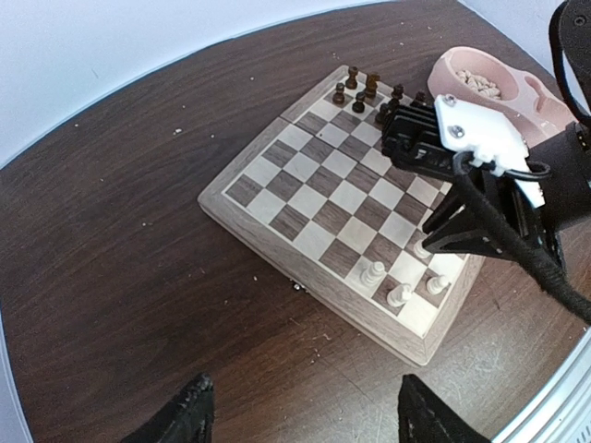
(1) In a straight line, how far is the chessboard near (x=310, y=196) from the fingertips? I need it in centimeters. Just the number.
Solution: 24.5
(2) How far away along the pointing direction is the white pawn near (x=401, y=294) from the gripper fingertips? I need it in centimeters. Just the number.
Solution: 13.9
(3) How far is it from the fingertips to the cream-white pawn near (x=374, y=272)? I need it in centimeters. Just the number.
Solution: 18.3
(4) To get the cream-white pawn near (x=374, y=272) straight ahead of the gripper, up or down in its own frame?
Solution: down
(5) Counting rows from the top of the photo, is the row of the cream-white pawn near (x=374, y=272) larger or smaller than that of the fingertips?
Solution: smaller
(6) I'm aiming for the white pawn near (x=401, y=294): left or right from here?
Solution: right
